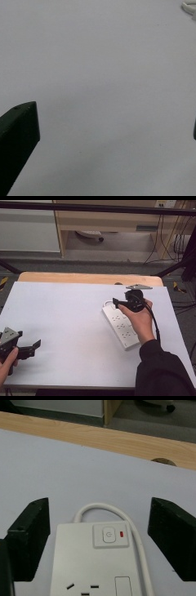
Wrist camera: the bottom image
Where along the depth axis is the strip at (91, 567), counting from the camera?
The camera is 17.8 centimetres from the strip at (91, 567).
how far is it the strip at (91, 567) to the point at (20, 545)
Around 12.3 centimetres, point to point.
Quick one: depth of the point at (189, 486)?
Approximately 26.7 centimetres.
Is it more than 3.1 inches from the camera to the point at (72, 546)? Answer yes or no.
yes
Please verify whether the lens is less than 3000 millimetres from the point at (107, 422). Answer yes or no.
yes
